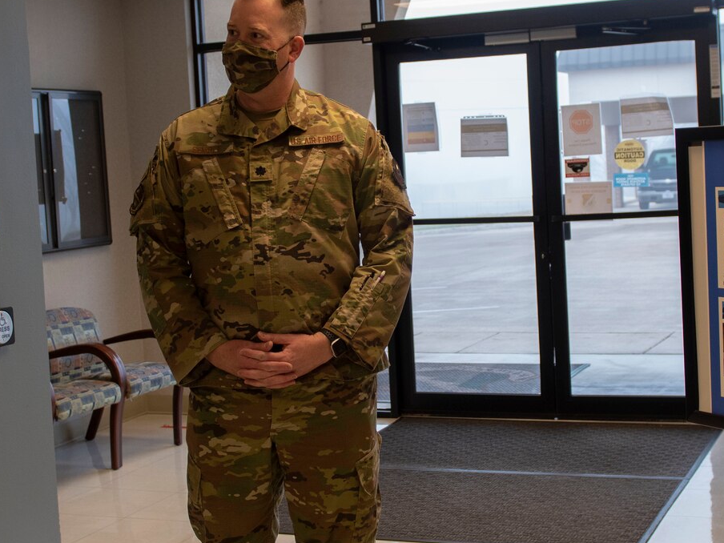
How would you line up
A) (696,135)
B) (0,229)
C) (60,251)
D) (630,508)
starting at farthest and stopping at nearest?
(60,251)
(630,508)
(0,229)
(696,135)

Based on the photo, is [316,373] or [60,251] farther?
[60,251]

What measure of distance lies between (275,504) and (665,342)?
474cm

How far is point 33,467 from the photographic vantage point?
4.49 meters

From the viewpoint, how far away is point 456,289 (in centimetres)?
752

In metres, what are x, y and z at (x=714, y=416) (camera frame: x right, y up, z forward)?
(0.64, -0.26, 2.34)

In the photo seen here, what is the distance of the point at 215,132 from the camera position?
2.89m

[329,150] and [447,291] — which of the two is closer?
[329,150]

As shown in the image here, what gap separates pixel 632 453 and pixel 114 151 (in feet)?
11.6

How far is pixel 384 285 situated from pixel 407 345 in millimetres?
4881

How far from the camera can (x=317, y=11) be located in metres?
7.73

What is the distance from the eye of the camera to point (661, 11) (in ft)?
22.3

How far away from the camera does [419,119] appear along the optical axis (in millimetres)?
7601

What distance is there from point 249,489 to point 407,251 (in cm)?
65

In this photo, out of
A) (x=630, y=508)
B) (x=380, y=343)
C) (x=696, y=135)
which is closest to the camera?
(x=696, y=135)

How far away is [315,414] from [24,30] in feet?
7.67

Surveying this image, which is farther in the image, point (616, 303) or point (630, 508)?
point (616, 303)

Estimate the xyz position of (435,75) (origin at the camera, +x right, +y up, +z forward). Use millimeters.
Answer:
(424, 1142, 7523)

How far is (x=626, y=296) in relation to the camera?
7254 millimetres

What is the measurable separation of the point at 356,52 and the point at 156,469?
283 cm

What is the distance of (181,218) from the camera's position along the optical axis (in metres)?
2.92

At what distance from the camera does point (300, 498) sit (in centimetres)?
287

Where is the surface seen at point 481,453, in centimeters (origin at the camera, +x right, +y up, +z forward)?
(62, -95, 661)
